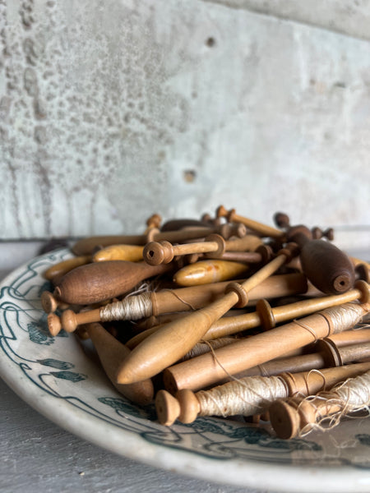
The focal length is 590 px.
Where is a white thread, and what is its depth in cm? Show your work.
Position in the image: (242, 396)
Endpoints: (201, 405), (287, 387)
Size in the image = √((287 - 201)² + (405 - 387)²) = 88 px
Actual size ≈ 3.0 cm
Depth = focal length × actual size / size in the image = 590 × 3.0 / 88 = 20.1 cm
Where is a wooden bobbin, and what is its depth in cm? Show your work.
Position in the image: (187, 329)
Endpoints: (118, 380), (294, 249)
Size in the image = √((294 - 118)² + (380 - 249)²) = 219 px
Actual size ≈ 7.8 cm
Depth = focal length × actual size / size in the image = 590 × 7.8 / 219 = 21.0 cm
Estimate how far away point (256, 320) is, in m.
0.247
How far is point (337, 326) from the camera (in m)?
0.244
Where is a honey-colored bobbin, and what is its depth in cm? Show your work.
Position in the image: (176, 301)
Endpoints: (48, 320), (304, 281)
Size in the image = √((304 - 48)² + (320 - 281)²) = 259 px
Actual size ≈ 11.1 cm
Depth = focal length × actual size / size in the image = 590 × 11.1 / 259 = 25.3 cm
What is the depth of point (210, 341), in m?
0.236
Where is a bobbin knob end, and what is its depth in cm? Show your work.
Position in the image: (187, 406)
Endpoints: (185, 389), (190, 422)
Size in the image = √((190 - 185)² + (422 - 389)²) = 33 px
Actual size ≈ 1.1 cm
Depth = focal length × actual size / size in the image = 590 × 1.1 / 33 = 19.7 cm
